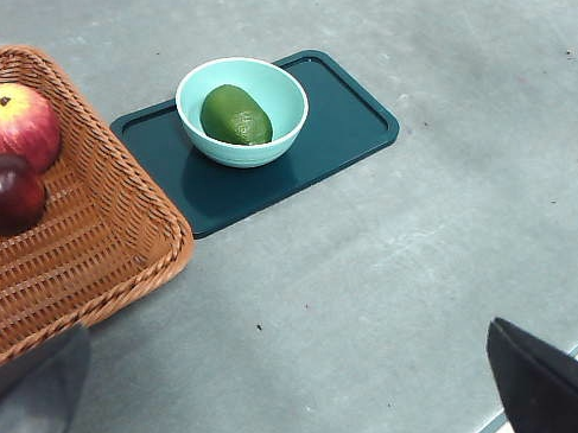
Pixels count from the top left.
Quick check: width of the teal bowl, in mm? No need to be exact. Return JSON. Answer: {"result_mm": 121}
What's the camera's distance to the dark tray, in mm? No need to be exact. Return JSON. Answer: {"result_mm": 570}
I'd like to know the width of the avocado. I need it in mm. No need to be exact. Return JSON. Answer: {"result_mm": 66}
